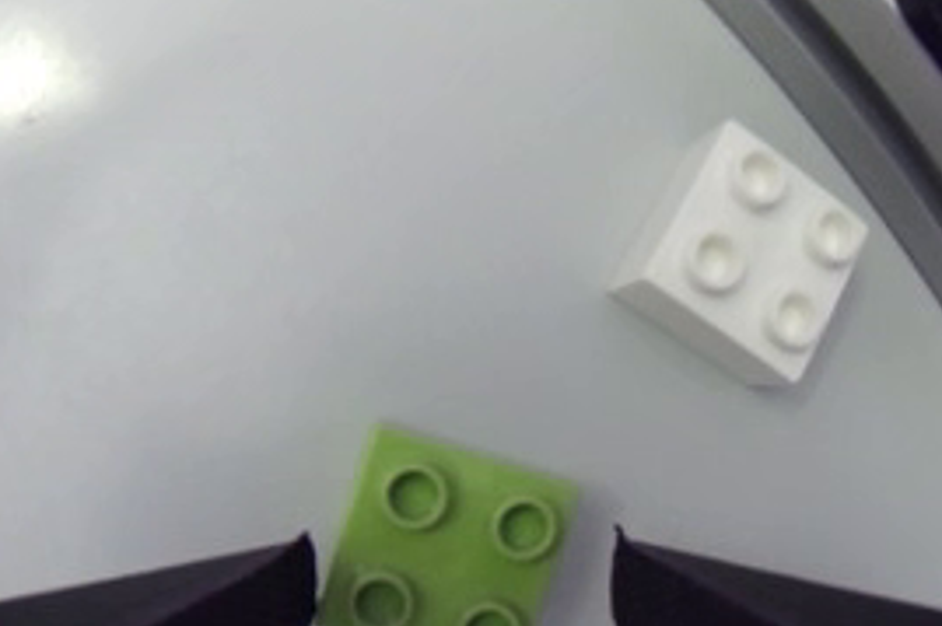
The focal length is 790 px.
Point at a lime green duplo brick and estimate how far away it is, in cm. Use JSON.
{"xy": [460, 519], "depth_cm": 11.7}
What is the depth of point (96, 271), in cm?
12.5
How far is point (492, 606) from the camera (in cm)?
11.5
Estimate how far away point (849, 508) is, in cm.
14.0
